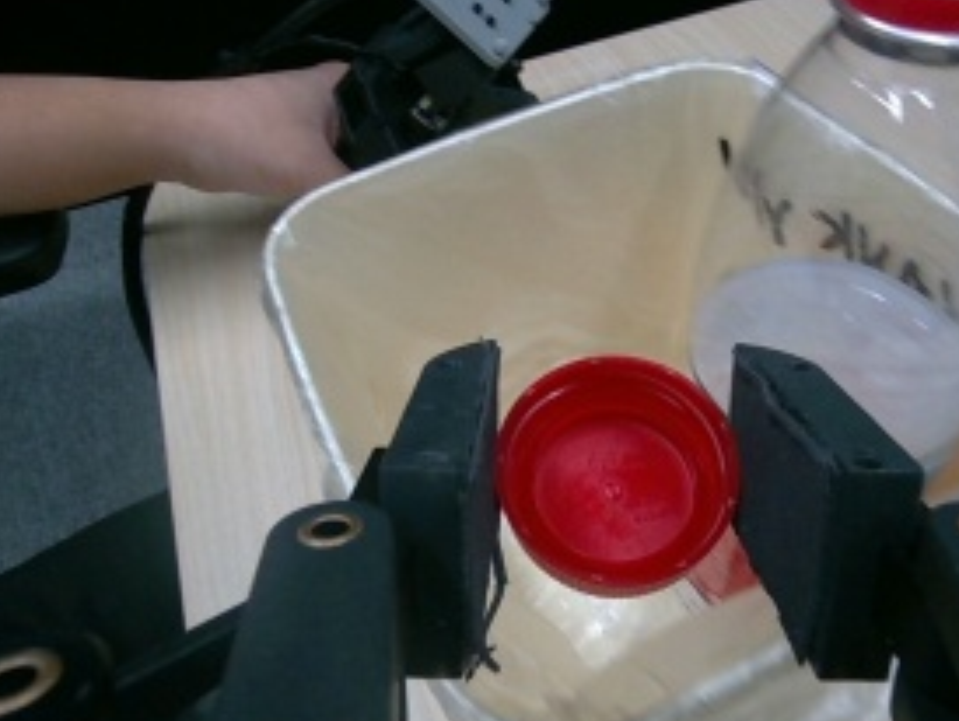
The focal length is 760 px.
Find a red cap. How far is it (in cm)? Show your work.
Position in the image: (614, 498)
Edges: (617, 358), (617, 596)
Apparent size = 596 - 358 = 238 px
Actual size ≈ 2.9 cm
Depth = focal length · actual size / apparent size = 760 · 2.9 / 238 = 9.3 cm
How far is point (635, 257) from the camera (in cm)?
27.9
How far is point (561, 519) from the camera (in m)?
0.093
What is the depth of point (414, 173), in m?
0.214
